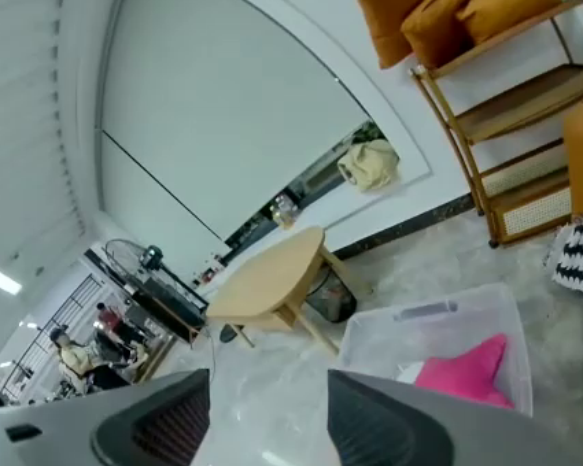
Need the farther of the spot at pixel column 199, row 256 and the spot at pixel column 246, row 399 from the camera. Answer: spot at pixel column 199, row 256
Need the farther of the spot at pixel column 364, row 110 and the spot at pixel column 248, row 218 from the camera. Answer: spot at pixel column 248, row 218
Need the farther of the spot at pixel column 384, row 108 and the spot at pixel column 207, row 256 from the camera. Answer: spot at pixel column 207, row 256
